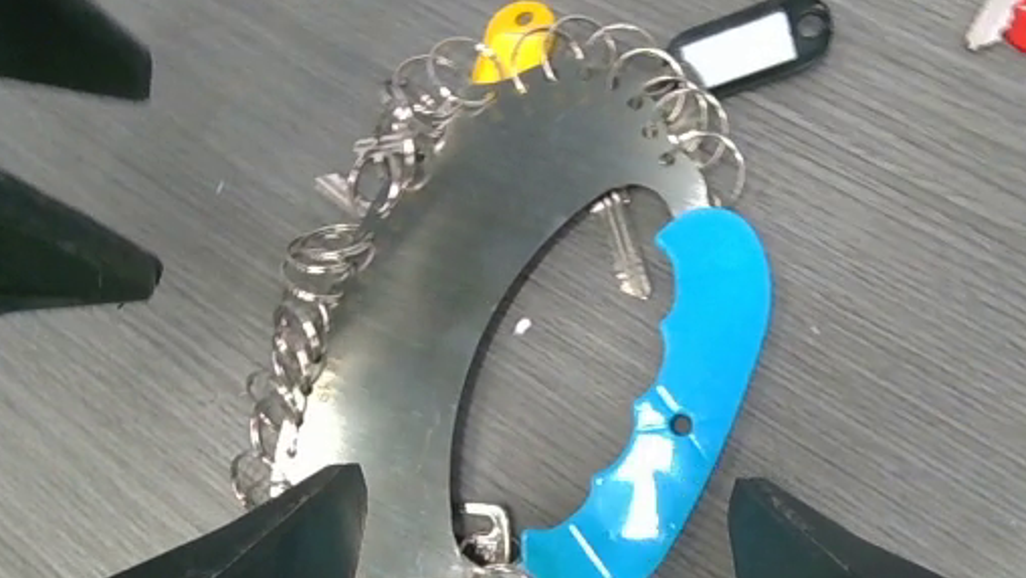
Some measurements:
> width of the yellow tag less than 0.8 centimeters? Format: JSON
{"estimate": false}
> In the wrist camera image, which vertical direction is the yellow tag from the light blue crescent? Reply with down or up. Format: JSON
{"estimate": "up"}
